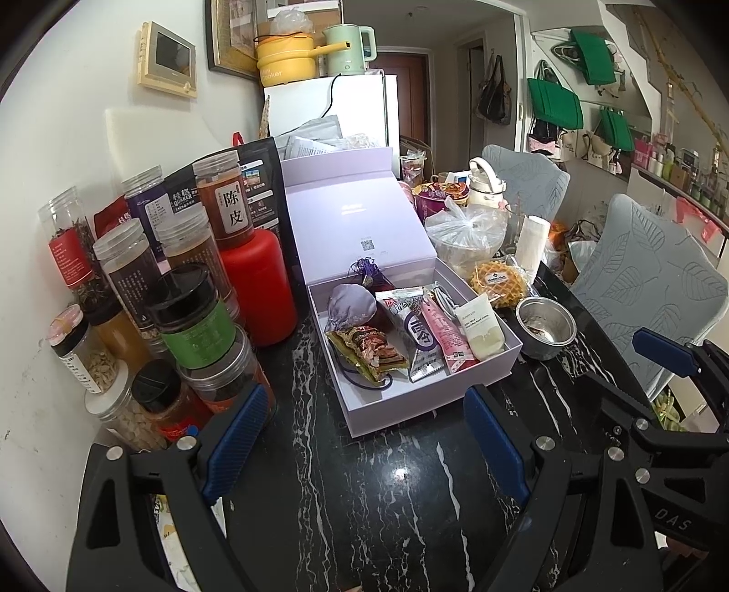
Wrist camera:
1. What's the depth to the open lilac gift box at (413, 412)?
29.4 cm
2. is the silver sachet at (422, 339) closer than 20 cm to the camera
Return a boolean.
False
3. If I'm looking through this camera, how far away is the steel bowl at (545, 326)?
37.5 cm
4. How far from the camera would you say the green-and-red snack pack at (369, 353) is?
30.8 cm
5. How far from the green-and-red snack pack at (369, 353) is the steel bowl at (545, 326)?
28.9 cm
6. Camera distance of the wrapped waffle at (499, 283)?
41.1 cm
7. Camera distance of the lilac pouch at (351, 308)?
35.3 cm
8. Depth reading at the red bottle at (258, 285)?
33.6 cm
